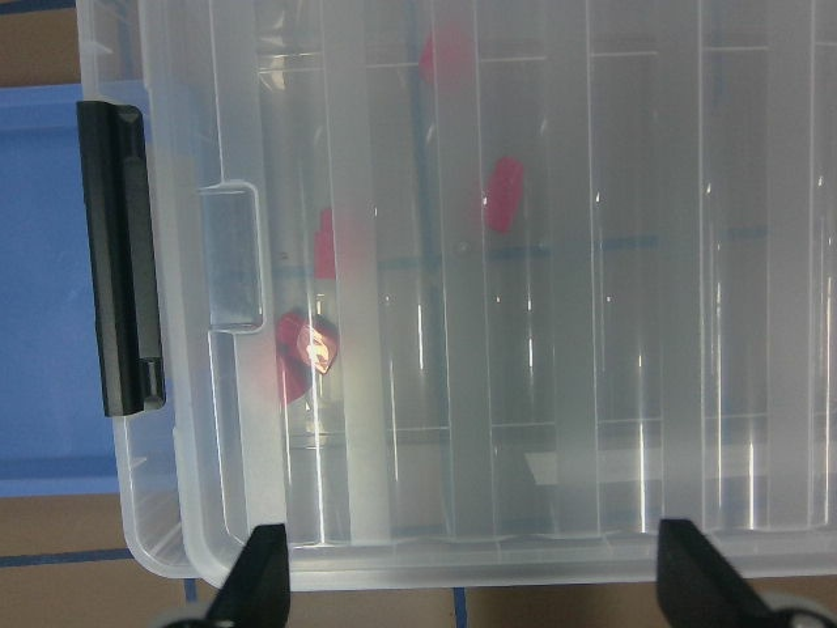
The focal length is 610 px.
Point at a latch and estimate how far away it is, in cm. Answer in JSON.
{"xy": [122, 262], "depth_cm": 33.6}
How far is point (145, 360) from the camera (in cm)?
34.7
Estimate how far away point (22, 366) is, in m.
0.514
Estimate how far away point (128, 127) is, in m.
0.331
